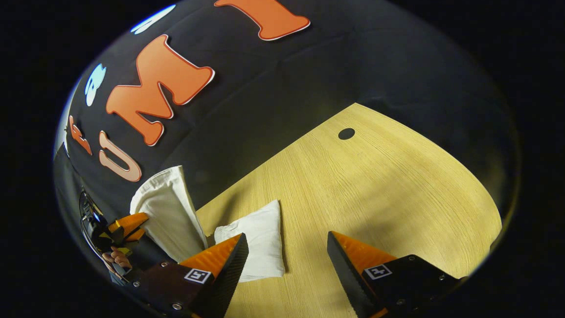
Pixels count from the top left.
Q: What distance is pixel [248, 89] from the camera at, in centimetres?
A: 38.5 cm.
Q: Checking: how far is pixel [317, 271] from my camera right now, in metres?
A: 0.208 m.
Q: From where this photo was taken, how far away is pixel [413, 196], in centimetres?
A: 20.1 cm.
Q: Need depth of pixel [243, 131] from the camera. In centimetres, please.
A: 48.4 cm.
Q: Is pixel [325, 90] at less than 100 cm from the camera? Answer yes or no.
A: Yes.
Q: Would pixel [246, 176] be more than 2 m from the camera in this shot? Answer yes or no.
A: No.
